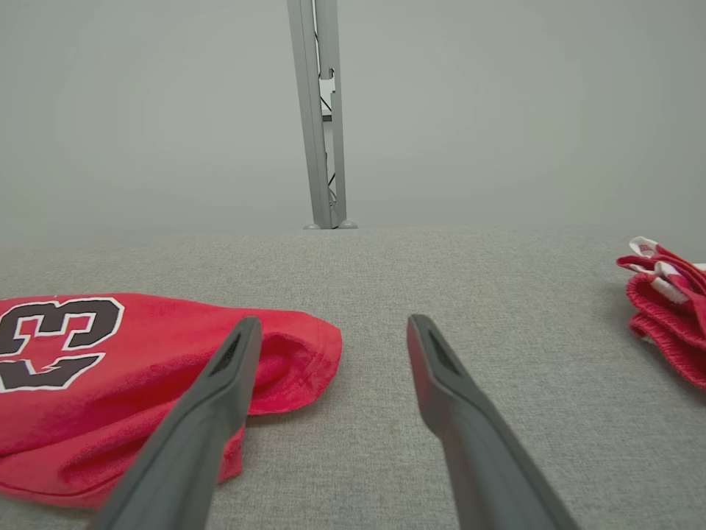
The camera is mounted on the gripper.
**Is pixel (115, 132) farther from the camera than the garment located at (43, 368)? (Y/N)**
Y

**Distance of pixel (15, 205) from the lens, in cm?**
72.2 centimetres

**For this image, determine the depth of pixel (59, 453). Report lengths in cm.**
14.1 centimetres

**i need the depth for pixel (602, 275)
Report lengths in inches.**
12.6 inches

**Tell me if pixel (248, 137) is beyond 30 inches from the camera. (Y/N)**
N

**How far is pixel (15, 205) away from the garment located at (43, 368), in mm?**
795 millimetres

